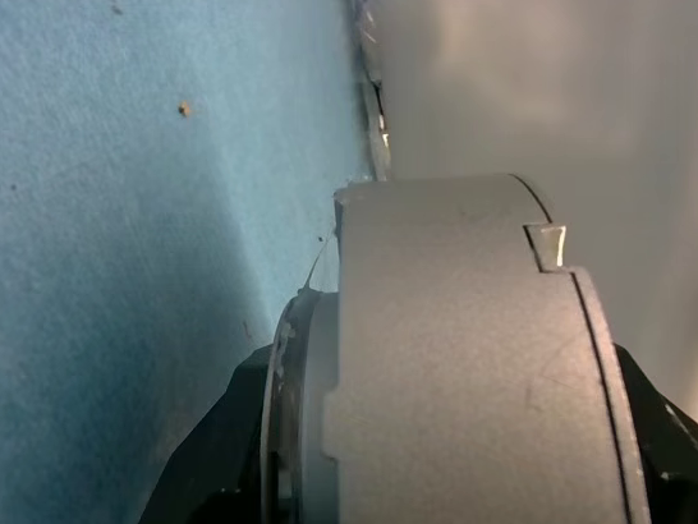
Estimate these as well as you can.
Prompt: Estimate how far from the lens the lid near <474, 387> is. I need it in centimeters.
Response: about 6.0 cm

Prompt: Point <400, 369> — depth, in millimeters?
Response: about 61 mm

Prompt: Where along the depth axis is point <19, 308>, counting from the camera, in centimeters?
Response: about 7.2 cm

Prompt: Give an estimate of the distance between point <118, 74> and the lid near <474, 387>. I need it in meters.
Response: about 0.086 m

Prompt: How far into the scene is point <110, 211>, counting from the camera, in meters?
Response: about 0.091 m

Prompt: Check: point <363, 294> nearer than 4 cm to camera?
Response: no

